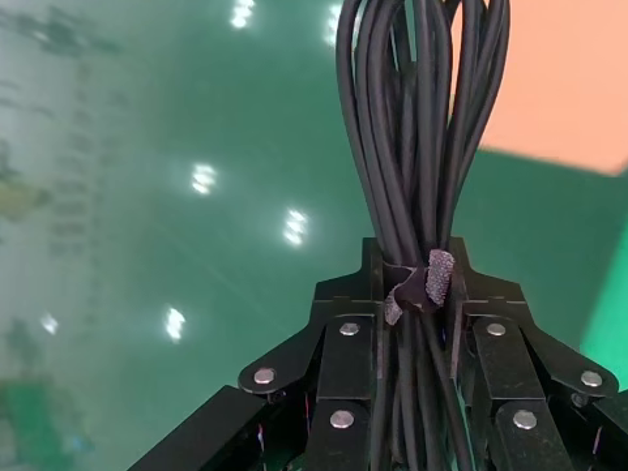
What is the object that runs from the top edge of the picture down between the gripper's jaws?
A bundle of black cable
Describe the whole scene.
A black gripper with silver screws is at the bottom, with a bundle of black cable held by a strap between its jaws. Behind it is a shiny green surface with bright light reflections. A flat orange shape is at the upper right, and a brighter green patch is at the right edge.
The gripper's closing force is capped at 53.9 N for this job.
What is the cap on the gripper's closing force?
53.9 N
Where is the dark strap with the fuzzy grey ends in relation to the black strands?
The strap is wrapped around the black strands, holding them together.
Tell me the distance from the camera to the spot at (x=615, y=148).
approximately 39.0 cm
